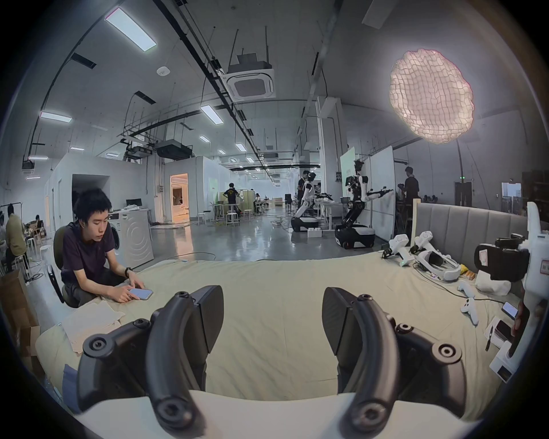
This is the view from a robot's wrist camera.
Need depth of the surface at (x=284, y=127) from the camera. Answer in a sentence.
Relative to the camera, the surface at (x=284, y=127) sits at a depth of 672.0 cm.

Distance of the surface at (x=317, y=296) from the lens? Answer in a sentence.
The estimated depth of the surface at (x=317, y=296) from the camera is 59.5 cm.

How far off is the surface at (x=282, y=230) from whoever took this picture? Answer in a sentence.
The distance from the camera to the surface at (x=282, y=230) is 438.0 cm.

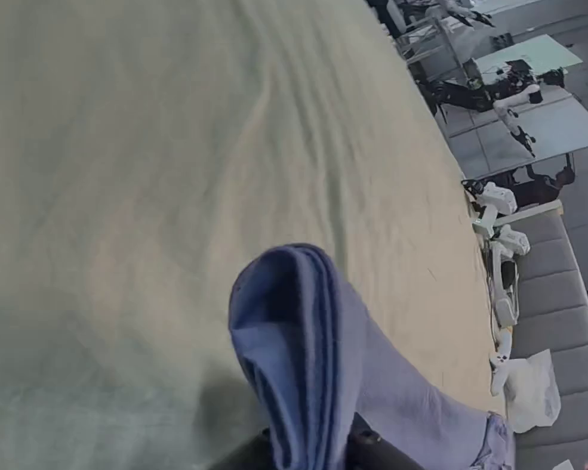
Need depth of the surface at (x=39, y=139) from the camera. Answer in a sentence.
Relative to the camera, the surface at (x=39, y=139) sits at a depth of 10.2 cm.

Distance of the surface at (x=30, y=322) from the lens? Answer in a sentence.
The estimated depth of the surface at (x=30, y=322) from the camera is 8.5 cm.

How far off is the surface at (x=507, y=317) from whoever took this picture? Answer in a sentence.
The distance from the camera to the surface at (x=507, y=317) is 89.0 cm.

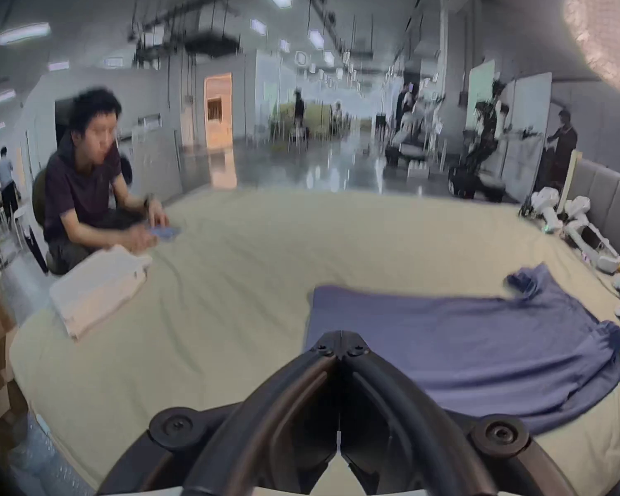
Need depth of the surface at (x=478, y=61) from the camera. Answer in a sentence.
Relative to the camera, the surface at (x=478, y=61) sits at a depth of 335.9 cm.

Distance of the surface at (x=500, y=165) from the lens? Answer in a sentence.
The estimated depth of the surface at (x=500, y=165) from the camera is 259.6 cm.

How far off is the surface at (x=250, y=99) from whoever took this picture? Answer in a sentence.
The distance from the camera to the surface at (x=250, y=99) is 568.7 cm.

